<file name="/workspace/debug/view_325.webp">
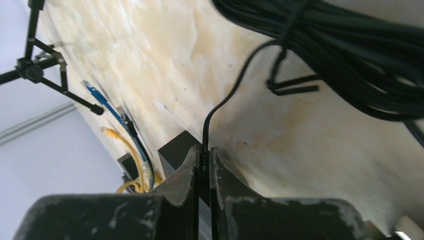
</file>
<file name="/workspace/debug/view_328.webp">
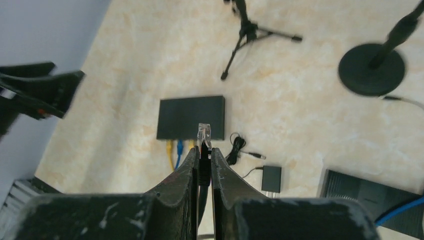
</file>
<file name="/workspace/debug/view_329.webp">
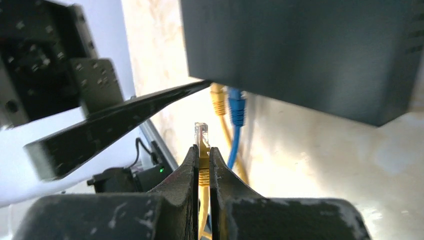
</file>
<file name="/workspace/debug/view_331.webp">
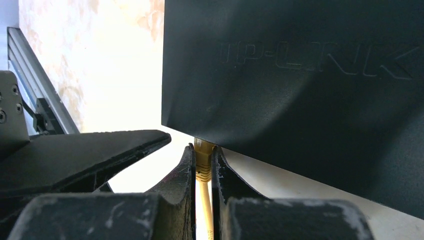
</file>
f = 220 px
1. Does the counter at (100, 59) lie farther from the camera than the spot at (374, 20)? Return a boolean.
True
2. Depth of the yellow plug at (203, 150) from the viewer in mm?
About 132 mm
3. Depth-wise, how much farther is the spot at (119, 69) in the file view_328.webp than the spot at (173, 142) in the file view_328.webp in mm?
About 111 mm
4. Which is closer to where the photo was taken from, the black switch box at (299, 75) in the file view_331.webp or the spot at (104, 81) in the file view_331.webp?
The black switch box at (299, 75) in the file view_331.webp
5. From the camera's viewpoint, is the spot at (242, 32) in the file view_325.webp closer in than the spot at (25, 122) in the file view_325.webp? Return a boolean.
True
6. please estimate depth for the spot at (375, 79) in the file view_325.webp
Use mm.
About 60 mm
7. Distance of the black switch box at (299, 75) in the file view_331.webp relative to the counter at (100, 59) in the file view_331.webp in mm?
About 222 mm
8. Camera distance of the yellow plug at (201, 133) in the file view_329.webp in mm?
About 145 mm
